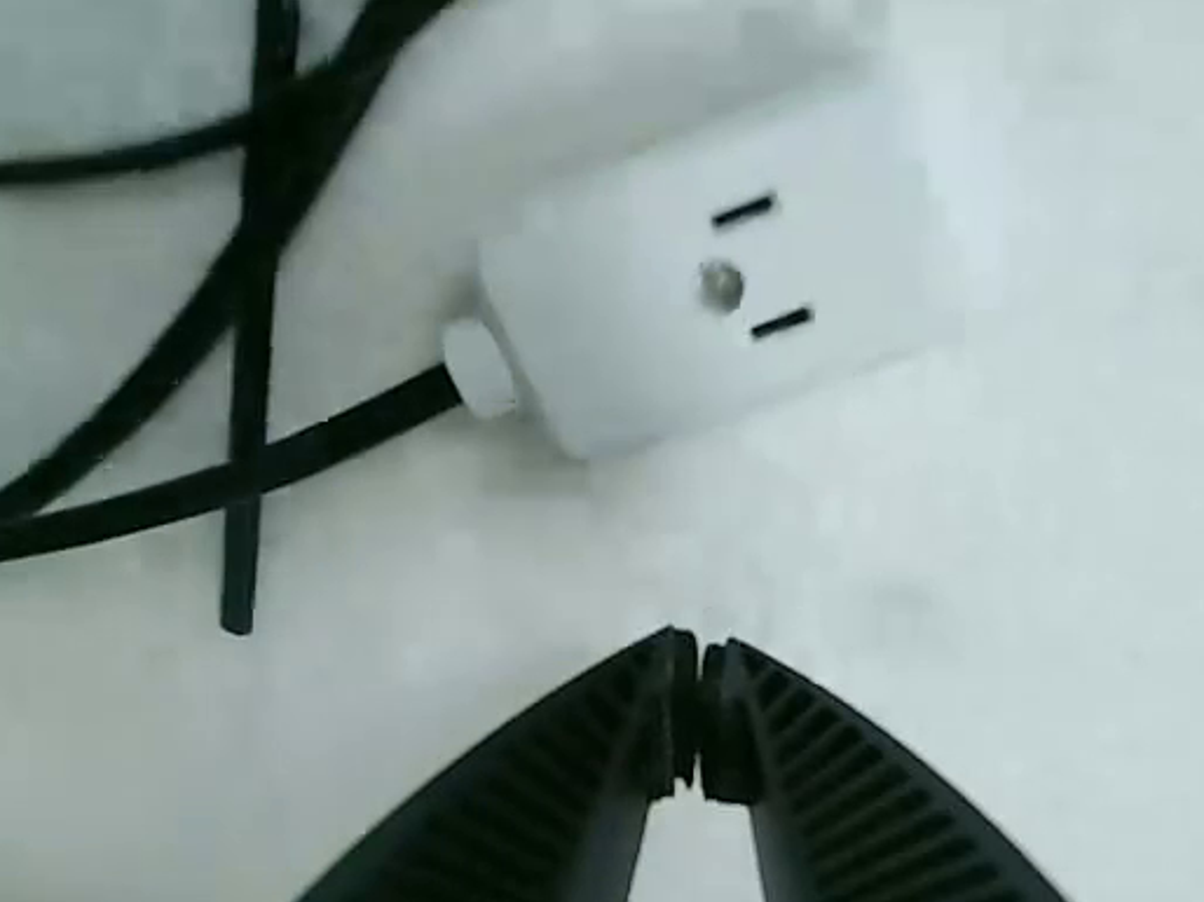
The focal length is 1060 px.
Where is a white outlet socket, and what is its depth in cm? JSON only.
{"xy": [633, 336], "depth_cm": 12.1}
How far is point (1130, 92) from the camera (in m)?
0.13
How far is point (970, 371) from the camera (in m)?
0.14
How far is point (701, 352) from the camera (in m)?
0.12
